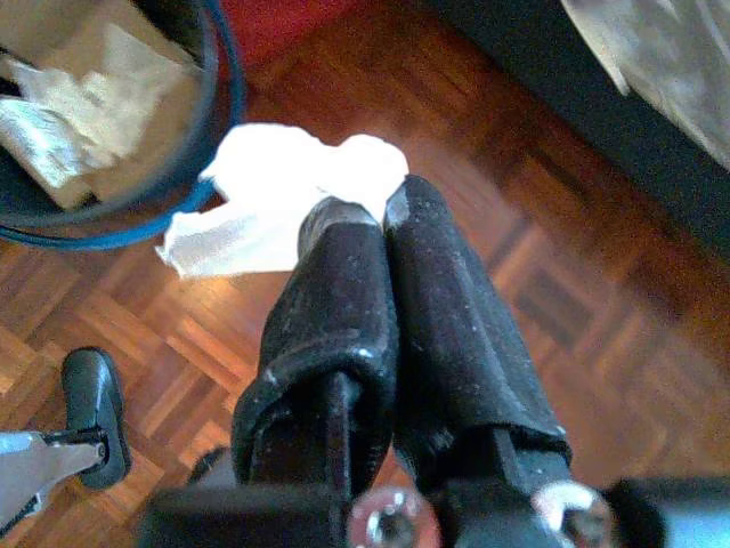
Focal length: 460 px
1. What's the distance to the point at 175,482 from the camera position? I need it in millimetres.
It's about 652 mm away.
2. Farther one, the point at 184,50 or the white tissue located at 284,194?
The point at 184,50 is the farther one.
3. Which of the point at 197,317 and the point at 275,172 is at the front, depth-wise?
The point at 275,172, I think.
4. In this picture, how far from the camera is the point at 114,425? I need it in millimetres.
623 mm, roughly.
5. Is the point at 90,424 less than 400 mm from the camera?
No
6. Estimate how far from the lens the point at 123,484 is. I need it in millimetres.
645 mm.
